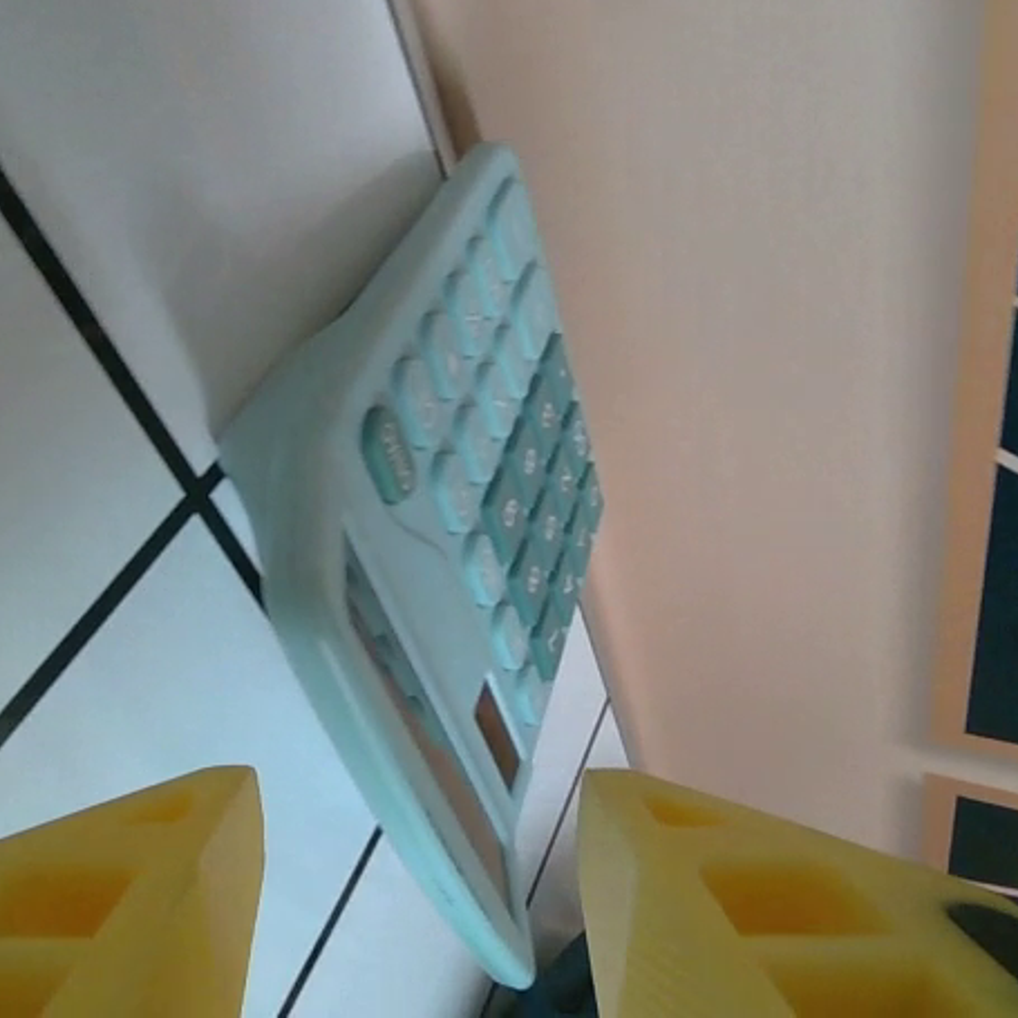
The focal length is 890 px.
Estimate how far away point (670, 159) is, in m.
0.206
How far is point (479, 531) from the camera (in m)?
0.179
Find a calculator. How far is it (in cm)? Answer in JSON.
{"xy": [408, 464], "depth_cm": 15.5}
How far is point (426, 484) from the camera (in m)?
0.160
